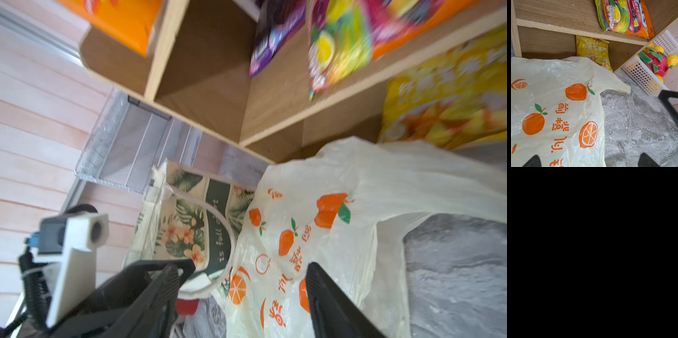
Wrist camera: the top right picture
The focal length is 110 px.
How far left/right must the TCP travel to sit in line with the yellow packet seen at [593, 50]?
0.020m to the right
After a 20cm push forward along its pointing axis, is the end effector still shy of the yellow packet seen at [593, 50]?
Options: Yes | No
Yes
